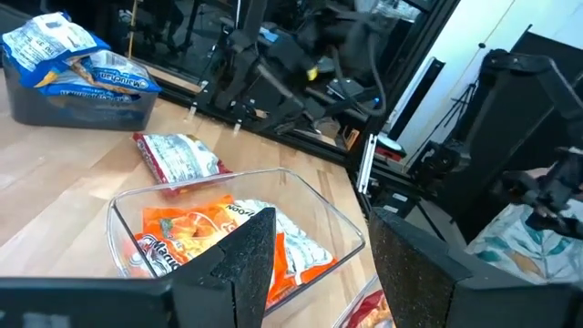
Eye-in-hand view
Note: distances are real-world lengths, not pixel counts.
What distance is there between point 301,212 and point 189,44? 302.3 cm
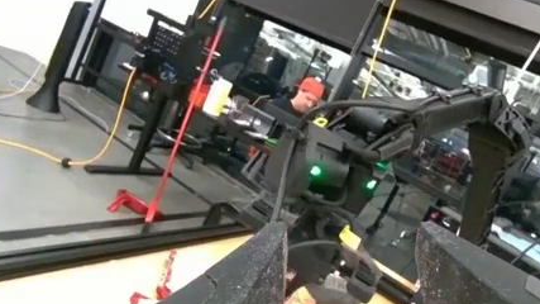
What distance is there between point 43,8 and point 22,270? 424.8 cm
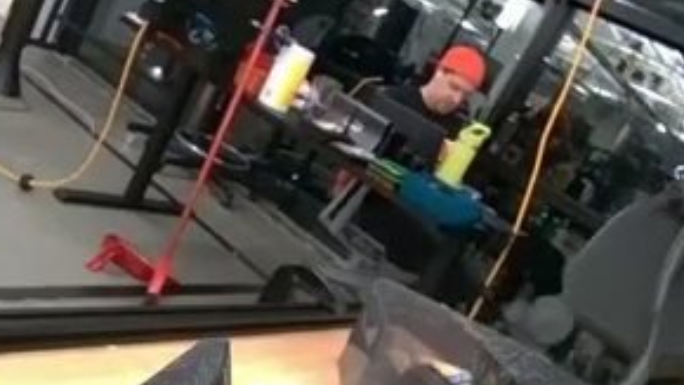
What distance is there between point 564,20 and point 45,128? 230.8 cm
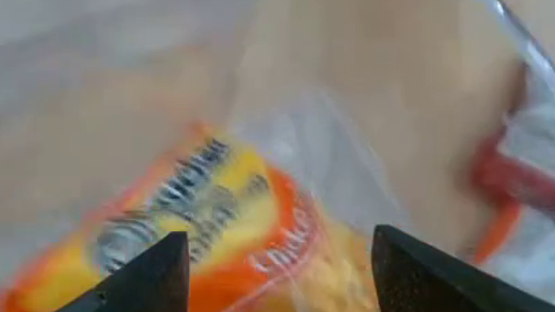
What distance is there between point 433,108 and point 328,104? 6.6 cm
